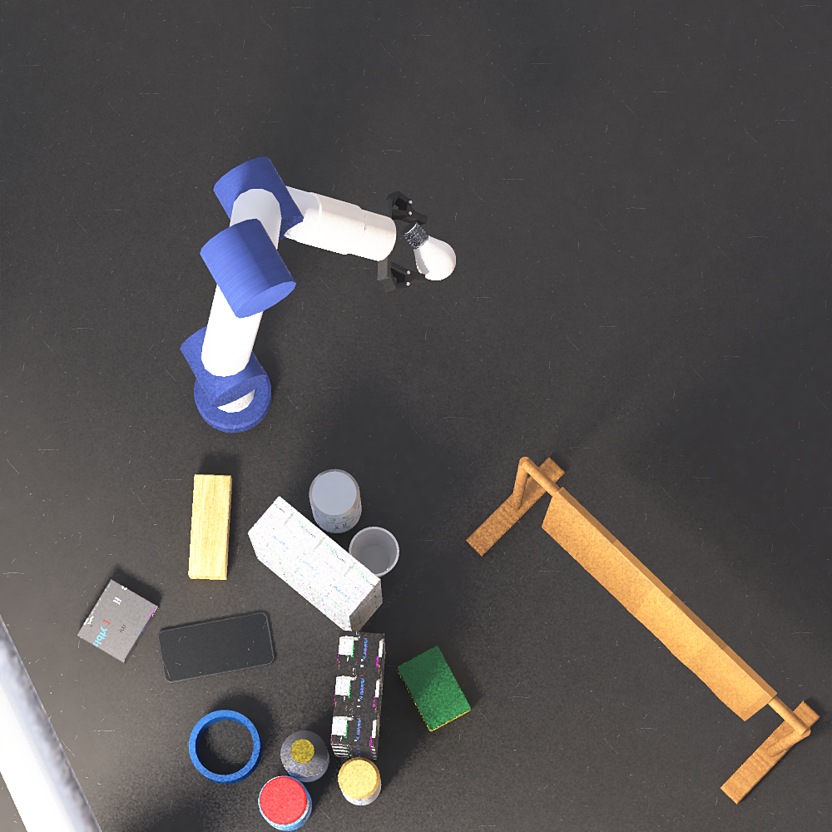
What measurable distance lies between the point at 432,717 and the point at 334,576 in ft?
0.90

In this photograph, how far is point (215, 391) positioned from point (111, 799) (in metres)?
0.57

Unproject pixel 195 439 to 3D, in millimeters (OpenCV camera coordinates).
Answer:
(-298, 32, 3489)

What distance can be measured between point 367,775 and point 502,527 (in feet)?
1.32

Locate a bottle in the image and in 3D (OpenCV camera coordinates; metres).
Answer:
[304,756], at (-0.141, 0.431, 3.259)

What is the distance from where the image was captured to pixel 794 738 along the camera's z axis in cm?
313.7

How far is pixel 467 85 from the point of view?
3.60 m

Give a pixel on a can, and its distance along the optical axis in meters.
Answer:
[335,501], 3.347 meters

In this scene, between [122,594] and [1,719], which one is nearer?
[1,719]

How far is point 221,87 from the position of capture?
3.59 meters

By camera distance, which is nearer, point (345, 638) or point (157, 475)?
point (345, 638)

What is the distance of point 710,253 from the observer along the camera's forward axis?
3.54 m

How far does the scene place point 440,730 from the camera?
3.41 m

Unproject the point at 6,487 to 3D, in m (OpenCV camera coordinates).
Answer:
(-0.553, 0.097, 3.475)

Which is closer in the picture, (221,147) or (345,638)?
(345,638)

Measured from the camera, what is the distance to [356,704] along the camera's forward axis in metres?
3.22

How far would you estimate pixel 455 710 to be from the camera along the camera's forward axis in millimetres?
3385

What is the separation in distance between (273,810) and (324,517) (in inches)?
15.09

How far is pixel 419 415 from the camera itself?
3.50 meters
